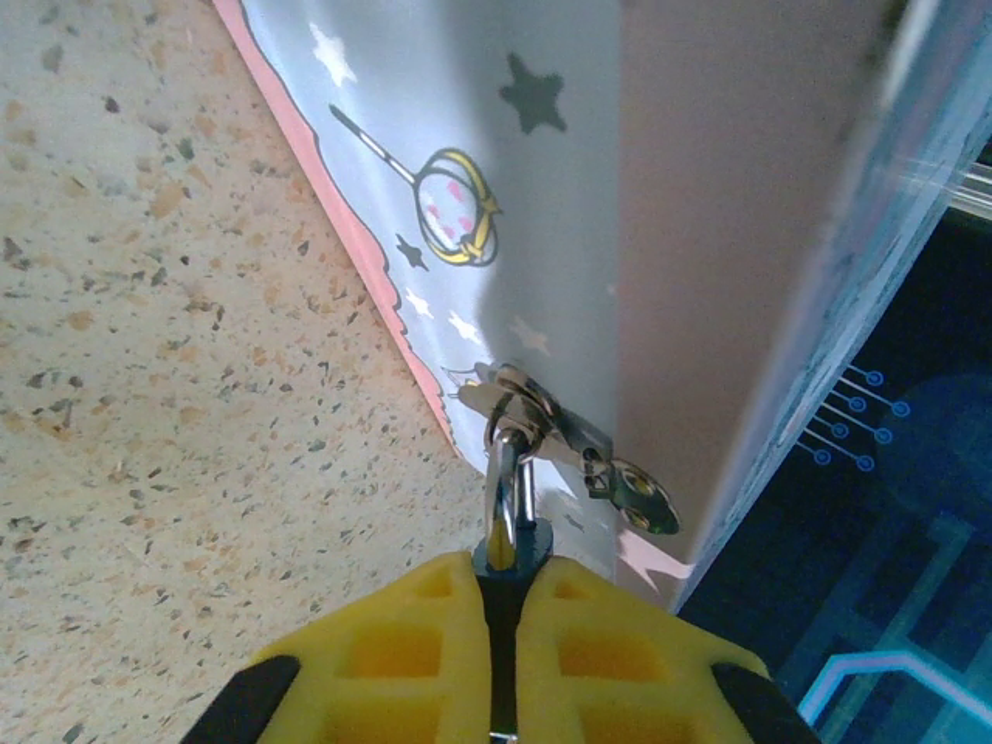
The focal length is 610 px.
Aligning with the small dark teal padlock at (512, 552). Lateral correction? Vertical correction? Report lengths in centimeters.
0.1 to the right, then 1.0 up
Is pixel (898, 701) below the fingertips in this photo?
yes
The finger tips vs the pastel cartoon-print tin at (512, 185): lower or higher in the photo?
lower
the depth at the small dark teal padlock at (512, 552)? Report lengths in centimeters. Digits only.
8.7
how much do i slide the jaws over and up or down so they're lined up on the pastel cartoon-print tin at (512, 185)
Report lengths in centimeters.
0.0 to the right, then 6.2 up
